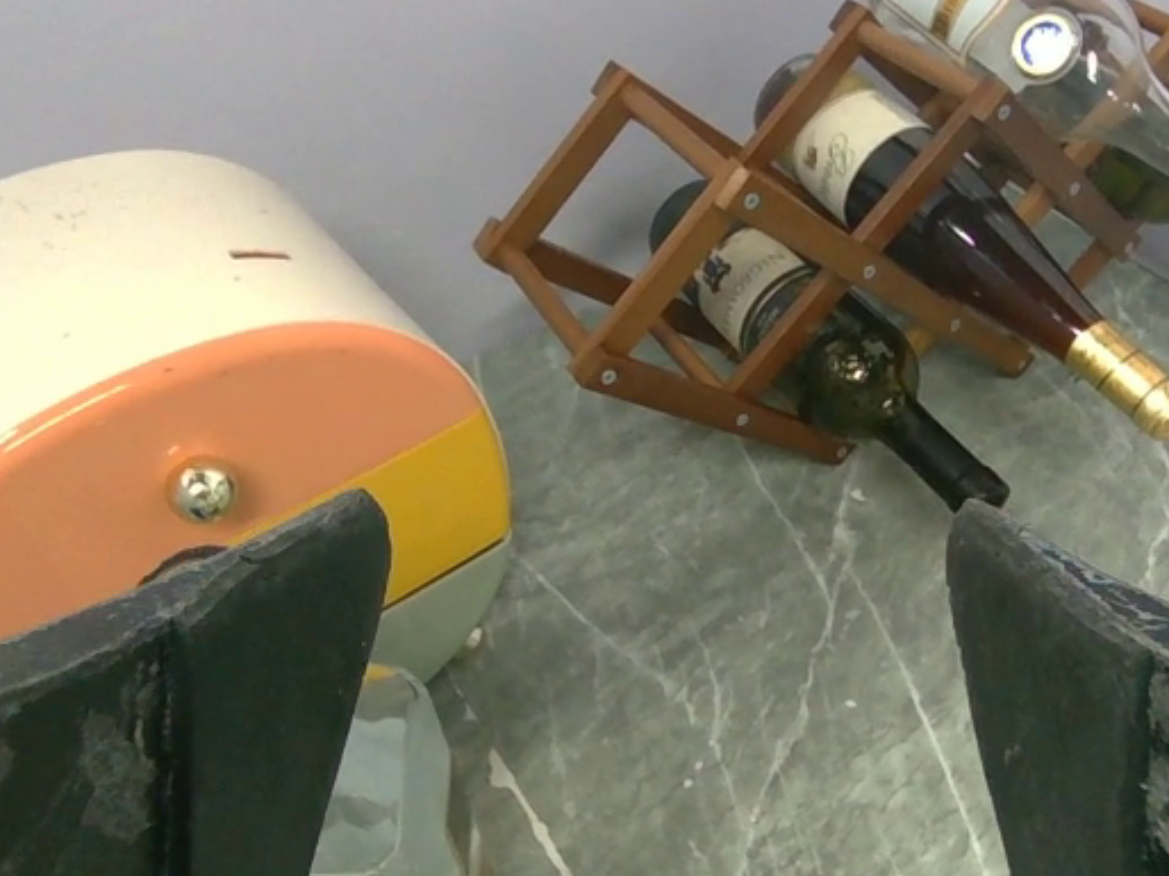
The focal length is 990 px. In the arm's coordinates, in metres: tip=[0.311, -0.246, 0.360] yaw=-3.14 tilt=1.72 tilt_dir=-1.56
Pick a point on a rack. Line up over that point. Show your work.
Rack: at (985, 126)
Spot straight below the gripper: below the picture
Offset right in the picture ≈ 0.146 m
Offset up in the picture ≈ 0.366 m
Picture right, in the arm's axes = (cos(yaw), sin(yaw)) = (cos(-3.14), sin(-3.14)) = (-1.000, -0.002)
Picture up, in the arm's axes = (-sin(yaw), cos(yaw)) = (0.002, -1.000)
Move = offset right × picture right + offset up × picture up = 0.146 × (-1.000, -0.002) + 0.366 × (0.002, -1.000) = (-0.145, -0.366) m
Target = tip + move = (0.311, -0.246) + (-0.145, -0.366) = (0.166, -0.612) m
Distance to move = √((-0.145)² + (-0.366)²) = 0.394 m
Lined up already (within 0.02 m)? 0.394 ≥ 0.02, so no
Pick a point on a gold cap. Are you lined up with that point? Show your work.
Gold cap: at (1113, 365)
Spot straight below the gripper: below the picture
Offset right in the picture ≈ 0.205 m
Offset up in the picture ≈ 0.272 m
Picture right, in the arm's axes = (cos(yaw), sin(yaw)) = (cos(-3.14), sin(-3.14)) = (-1.000, -0.002)
Picture up, in the arm's axes = (-sin(yaw), cos(yaw)) = (0.002, -1.000)
Move = offset right × picture right + offset up × picture up = 0.205 × (-1.000, -0.002) + 0.272 × (0.002, -1.000) = (-0.204, -0.272) m
Target = tip + move = (0.311, -0.246) + (-0.204, -0.272) = (0.107, -0.518) m
Distance to move = √((-0.204)² + (-0.272)²) = 0.340 m
Lined up (within 0.02 m)? 0.340 ≥ 0.02, so no
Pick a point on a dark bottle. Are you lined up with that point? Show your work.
Dark bottle: at (851, 376)
Spot straight below the gripper: below the picture
Offset right in the picture ≈ 0.085 m
Offset up in the picture ≈ 0.313 m
Picture right, in the arm's axes = (cos(yaw), sin(yaw)) = (cos(-3.14), sin(-3.14)) = (-1.000, -0.002)
Picture up, in the arm's axes = (-sin(yaw), cos(yaw)) = (0.002, -1.000)
Move = offset right × picture right + offset up × picture up = 0.085 × (-1.000, -0.002) + 0.313 × (0.002, -1.000) = (-0.084, -0.313) m
Target = tip + move = (0.311, -0.246) + (-0.084, -0.313) = (0.227, -0.559) m
Distance to move = √((-0.084)² + (-0.313)²) = 0.324 m
Lined up (within 0.02 m)? 0.324 ≥ 0.02, so no
